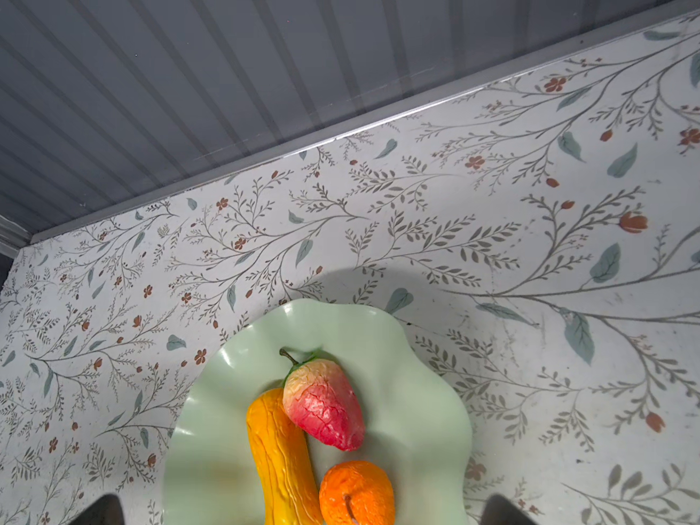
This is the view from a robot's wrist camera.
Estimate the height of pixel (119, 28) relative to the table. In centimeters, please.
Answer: It's 17.0 cm up.
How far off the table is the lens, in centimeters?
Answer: The camera is at 29.4 cm.
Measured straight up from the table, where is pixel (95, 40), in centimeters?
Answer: It's 17.2 cm up.
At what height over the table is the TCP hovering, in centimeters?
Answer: I'd estimate 19.8 cm.
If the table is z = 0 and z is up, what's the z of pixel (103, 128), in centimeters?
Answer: It's 9.3 cm up.
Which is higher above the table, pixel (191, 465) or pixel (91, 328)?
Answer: Pixel (191, 465) is higher.
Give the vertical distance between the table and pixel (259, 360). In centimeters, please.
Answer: It's 4.2 cm up.
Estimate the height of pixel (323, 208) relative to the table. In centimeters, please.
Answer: It's 0.0 cm up.
